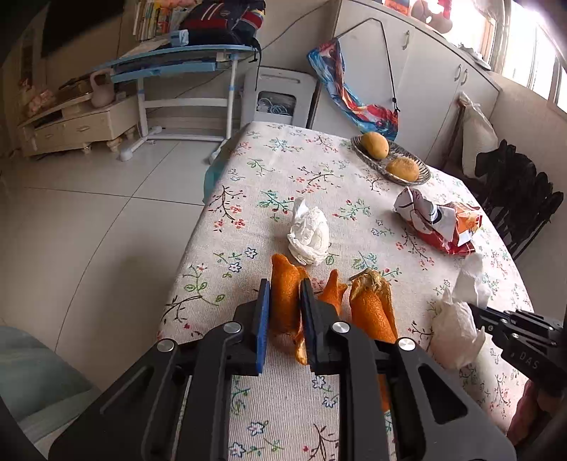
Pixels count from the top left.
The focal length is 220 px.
Q1. Quick one: depth of point (237, 105)? Measure in millimeters. Digits only.
A1. 1061

Q2. How far does point (305, 266) sit from point (172, 166)? Measure in millimeters. Digits only.
A2. 1062

Q3. Estimate depth: point (407, 92). Measure in millimeters. Digits only.
A3. 871

Q4. What's the distance from my viewpoint to point (233, 100)? Measure in millimeters. Digits only.
A4. 1017

Q5. What's the z-distance of point (172, 166) from the camera? Measure in millimeters. Digits only.
A5. 982

Q6. Need depth of point (340, 73) from the camera. Measure in millimeters. Digits only.
A6. 819

